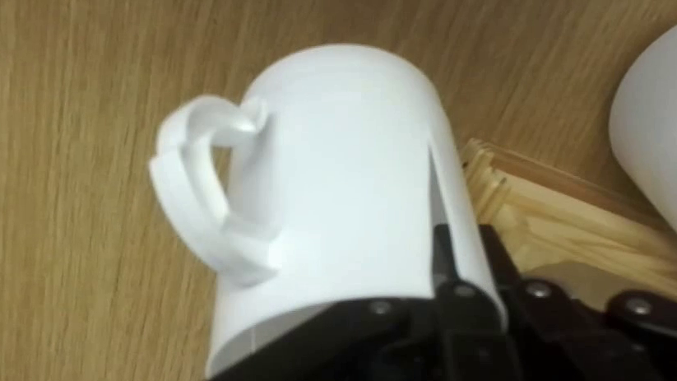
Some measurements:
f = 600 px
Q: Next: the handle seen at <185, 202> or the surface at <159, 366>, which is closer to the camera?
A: the handle seen at <185, 202>
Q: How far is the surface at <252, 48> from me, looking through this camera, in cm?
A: 19.3 cm
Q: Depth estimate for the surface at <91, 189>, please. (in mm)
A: 218 mm
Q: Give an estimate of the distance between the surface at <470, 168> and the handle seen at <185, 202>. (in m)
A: 0.109 m
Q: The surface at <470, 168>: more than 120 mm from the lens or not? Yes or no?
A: yes
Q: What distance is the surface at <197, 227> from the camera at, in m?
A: 0.126 m
